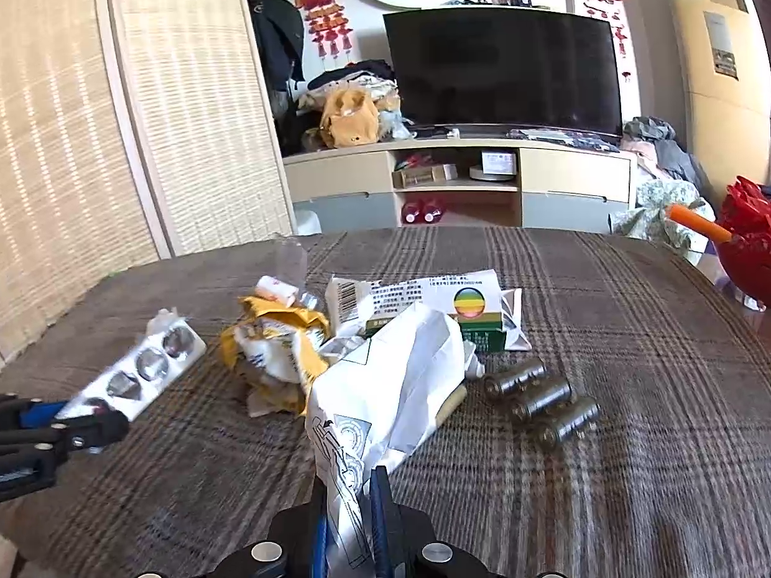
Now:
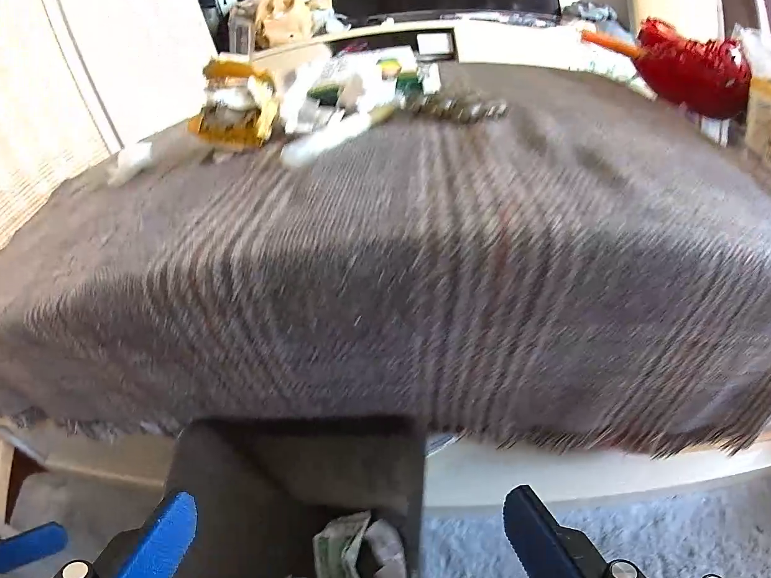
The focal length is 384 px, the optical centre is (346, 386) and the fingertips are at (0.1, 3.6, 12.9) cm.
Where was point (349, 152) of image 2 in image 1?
[404, 495]
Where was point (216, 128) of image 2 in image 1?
[252, 378]
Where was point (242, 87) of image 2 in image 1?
[284, 345]
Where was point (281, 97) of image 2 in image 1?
[333, 337]
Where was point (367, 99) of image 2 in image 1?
[435, 376]
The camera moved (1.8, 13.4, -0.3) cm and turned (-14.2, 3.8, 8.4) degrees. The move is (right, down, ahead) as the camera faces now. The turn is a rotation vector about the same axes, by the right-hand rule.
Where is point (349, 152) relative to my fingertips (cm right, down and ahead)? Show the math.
In image 1: (404, 495)
Lens distortion: too large to triangulate
Depth by eye ≈ 18.3 cm
Right of the camera ≈ 0.2 cm
Down from the camera ≈ -12.9 cm
From the fingertips = (right, down, depth) - fingertips = (0.2, -12.9, 18.3) - (0.1, 3.6, 12.9) = (0.1, -16.5, 5.4) cm
Would closing now pinch that exact spot? no
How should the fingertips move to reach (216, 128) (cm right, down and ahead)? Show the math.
In image 1: (252, 378)
Lens distortion: too large to triangulate
Depth by eye ≈ 21.9 cm
Right of the camera ≈ -9.4 cm
Down from the camera ≈ -18.6 cm
From the fingertips = (right, down, depth) - fingertips = (-9.4, -18.6, 21.9) - (0.1, 3.6, 12.9) = (-9.5, -22.2, 9.0) cm
Would closing now pinch that exact spot? no
